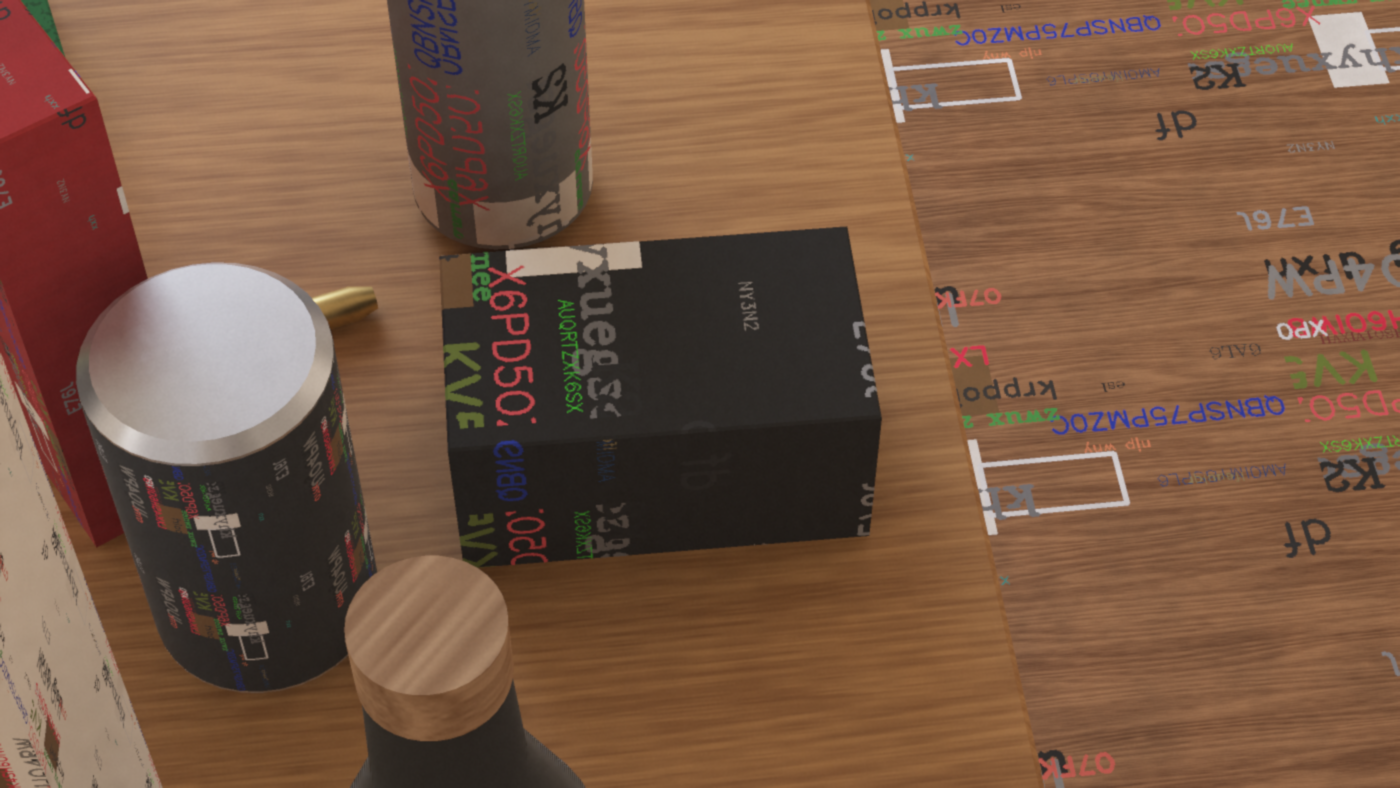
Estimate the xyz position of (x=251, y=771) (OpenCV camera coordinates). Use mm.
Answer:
(-127, 107, 681)

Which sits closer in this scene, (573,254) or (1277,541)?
(573,254)

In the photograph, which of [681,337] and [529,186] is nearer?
[681,337]

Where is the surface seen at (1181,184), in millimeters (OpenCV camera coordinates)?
(367, -160, 1828)

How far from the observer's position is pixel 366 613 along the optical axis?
17.40 inches

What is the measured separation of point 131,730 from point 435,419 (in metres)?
0.233

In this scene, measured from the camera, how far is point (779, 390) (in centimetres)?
68.6

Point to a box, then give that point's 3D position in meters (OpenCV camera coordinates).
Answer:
(658, 396), at (-0.012, 0.001, 0.684)

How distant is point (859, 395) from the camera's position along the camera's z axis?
685mm

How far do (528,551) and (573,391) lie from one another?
0.059 metres

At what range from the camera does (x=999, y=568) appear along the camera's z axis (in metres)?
1.618

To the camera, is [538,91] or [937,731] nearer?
[937,731]

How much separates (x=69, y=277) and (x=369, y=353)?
0.147 meters

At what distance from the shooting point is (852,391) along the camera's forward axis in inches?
26.99

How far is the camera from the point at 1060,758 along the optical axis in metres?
1.531

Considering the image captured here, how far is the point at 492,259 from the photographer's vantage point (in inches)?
28.15

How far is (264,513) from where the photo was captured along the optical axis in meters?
0.624

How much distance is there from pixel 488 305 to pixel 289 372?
0.337ft
